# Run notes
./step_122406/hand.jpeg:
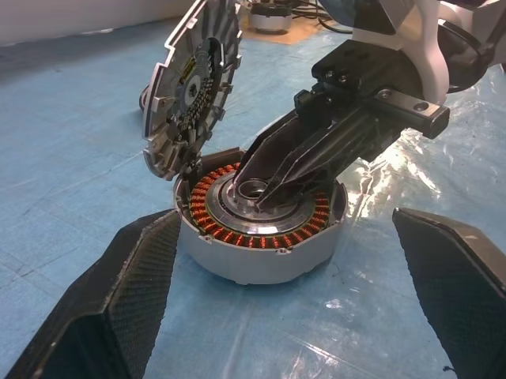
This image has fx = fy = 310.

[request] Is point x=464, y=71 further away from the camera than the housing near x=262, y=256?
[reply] Yep.
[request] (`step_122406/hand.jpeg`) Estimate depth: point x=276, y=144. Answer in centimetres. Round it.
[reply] 18
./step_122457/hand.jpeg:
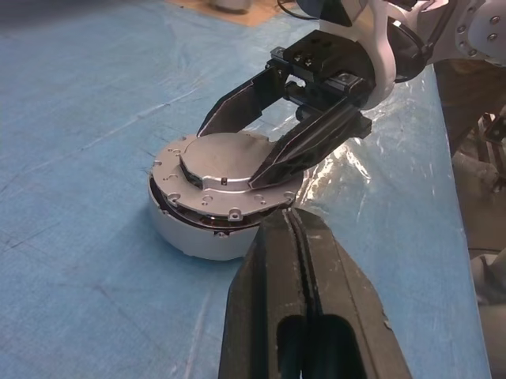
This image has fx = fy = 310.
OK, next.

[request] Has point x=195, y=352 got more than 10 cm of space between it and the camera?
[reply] Yep.
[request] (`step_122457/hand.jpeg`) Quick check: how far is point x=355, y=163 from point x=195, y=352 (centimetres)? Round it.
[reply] 21
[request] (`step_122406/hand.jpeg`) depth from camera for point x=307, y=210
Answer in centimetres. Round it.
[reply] 16
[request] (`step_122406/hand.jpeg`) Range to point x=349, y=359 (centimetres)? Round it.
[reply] 13
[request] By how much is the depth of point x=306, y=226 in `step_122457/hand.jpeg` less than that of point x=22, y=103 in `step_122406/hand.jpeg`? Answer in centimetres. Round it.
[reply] 25
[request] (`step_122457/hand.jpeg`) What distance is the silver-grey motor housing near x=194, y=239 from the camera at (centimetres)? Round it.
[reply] 17
